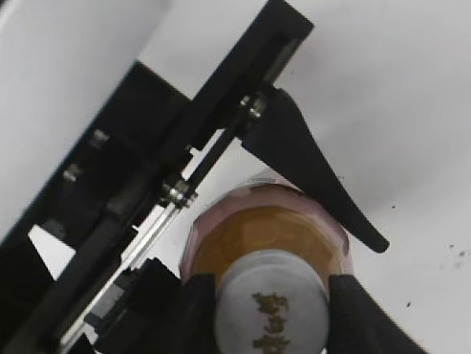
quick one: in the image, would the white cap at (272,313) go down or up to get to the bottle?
Up.
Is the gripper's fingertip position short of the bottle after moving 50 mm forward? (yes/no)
No.
